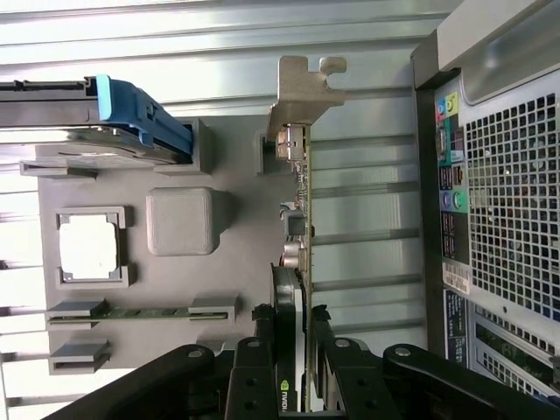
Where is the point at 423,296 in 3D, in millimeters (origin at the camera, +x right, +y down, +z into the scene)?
(120, 68, 285)

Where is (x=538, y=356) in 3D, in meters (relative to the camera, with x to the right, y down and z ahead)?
(0.141, 0.078, 0.186)

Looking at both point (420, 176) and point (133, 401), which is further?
point (420, 176)

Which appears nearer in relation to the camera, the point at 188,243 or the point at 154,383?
the point at 154,383

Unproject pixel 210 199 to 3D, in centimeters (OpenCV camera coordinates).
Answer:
(-2.9, -0.6, 14.4)

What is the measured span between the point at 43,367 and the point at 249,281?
197 mm

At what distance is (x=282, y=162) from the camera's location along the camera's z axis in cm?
25.8

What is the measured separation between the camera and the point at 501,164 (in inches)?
7.87

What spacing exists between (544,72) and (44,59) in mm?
348

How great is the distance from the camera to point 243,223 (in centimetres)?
28.5

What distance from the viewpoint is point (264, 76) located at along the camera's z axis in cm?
28.4

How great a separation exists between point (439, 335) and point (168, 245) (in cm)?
24.3

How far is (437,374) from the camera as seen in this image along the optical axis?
9.0 centimetres

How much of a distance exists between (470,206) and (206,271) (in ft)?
0.674

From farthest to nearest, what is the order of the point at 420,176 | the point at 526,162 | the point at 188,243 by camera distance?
the point at 420,176 → the point at 526,162 → the point at 188,243

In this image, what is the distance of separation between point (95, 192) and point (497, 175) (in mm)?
289

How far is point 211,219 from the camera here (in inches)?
5.70

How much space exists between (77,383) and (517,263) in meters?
0.350

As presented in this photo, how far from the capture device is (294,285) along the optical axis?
0.145 meters

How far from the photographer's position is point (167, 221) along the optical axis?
142 millimetres

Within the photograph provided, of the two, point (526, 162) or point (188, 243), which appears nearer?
point (188, 243)

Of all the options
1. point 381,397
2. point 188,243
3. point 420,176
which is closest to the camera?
point 381,397

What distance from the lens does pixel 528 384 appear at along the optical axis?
201 mm
